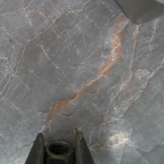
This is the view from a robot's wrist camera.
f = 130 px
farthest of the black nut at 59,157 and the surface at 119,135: the surface at 119,135
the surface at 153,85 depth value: 10.4 cm
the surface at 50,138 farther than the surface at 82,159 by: 2.9 cm
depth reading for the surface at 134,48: 10.0 cm
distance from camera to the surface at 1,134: 10.0 cm
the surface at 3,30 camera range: 9.1 cm
